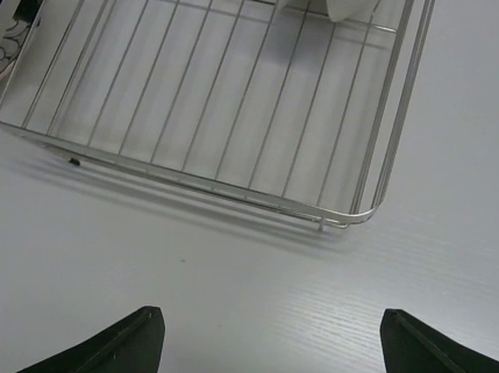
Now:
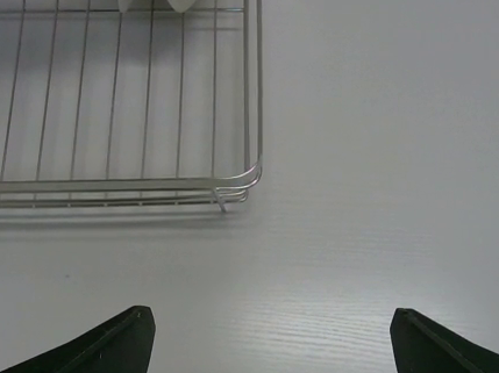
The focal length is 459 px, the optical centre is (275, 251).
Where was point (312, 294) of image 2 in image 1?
hidden
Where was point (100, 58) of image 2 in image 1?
[243, 48]
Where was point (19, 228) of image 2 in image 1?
[127, 192]
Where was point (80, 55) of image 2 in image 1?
[226, 39]
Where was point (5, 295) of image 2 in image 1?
[99, 252]
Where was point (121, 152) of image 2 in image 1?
[240, 145]
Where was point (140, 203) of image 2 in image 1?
[246, 202]
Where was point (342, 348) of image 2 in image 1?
out of view
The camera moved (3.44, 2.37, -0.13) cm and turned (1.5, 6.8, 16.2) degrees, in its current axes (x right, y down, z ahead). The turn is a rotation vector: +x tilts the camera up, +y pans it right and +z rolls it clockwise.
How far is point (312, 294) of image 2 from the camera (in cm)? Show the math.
Match in image 1: hidden, so can't triangulate
Depth ≈ 38.7 cm
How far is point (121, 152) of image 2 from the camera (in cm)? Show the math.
Match in image 1: (240, 145)
Lens distortion: small
Without the rotation = (240, 145) rotated by (-1.5, -6.8, -16.2) degrees = (158, 177)
Parallax in x = 158 − 121 = 37 px
Pixels from centre = 158 − 275 = -117 px
Depth = (focal length × move right − pixels from centre × move ahead) / parallax = (459 × 3.44 − (-117) × (-0.13)) / 37 = (1578.96 − 15.21) / 37 = 1563.75 / 37 = 42.3 cm
